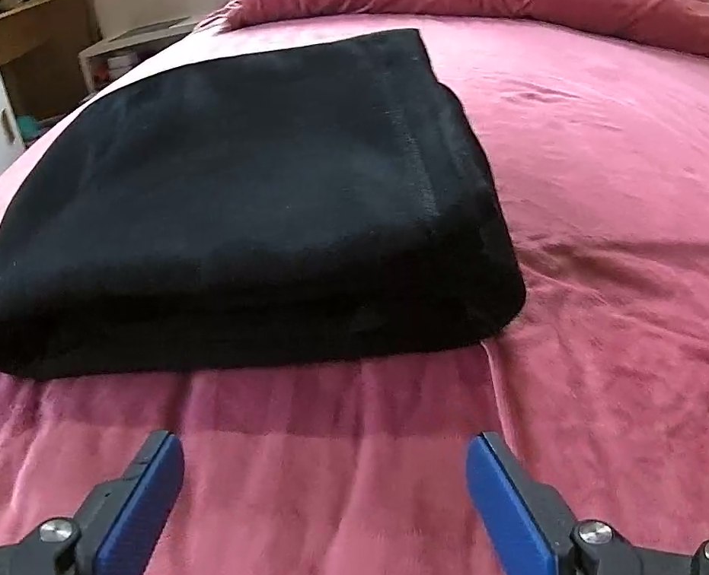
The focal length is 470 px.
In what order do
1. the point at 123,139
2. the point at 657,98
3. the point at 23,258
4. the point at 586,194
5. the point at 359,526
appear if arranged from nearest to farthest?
1. the point at 359,526
2. the point at 23,258
3. the point at 123,139
4. the point at 586,194
5. the point at 657,98

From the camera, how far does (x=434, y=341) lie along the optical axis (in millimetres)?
223

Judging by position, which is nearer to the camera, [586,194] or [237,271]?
[237,271]

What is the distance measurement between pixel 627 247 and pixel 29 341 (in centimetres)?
36.1

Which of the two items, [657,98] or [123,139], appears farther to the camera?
[657,98]

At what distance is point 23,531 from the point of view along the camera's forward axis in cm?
15.1

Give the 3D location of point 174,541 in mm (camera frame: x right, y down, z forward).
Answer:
(-70, 100, 156)

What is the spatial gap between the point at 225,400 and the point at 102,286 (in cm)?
7.9

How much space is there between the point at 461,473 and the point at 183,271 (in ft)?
0.444

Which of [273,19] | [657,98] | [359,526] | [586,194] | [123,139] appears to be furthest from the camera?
[273,19]

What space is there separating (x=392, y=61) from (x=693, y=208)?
0.890 feet

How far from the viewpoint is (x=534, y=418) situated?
19.3 cm

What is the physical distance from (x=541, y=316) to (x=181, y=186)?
195 mm

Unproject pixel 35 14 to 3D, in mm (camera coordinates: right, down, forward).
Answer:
(-1388, -1257, 1472)

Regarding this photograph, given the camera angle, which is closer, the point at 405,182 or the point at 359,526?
the point at 359,526

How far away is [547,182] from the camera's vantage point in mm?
338

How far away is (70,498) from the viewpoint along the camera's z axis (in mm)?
166

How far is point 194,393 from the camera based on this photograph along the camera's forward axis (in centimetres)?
21.3

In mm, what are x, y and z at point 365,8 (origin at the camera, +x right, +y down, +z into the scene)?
(39, -698, 1026)

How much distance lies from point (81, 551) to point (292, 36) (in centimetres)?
97.0

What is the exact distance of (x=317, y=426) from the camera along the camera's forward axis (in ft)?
0.649

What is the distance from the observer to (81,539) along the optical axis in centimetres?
6.4

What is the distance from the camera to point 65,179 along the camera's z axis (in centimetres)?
23.8
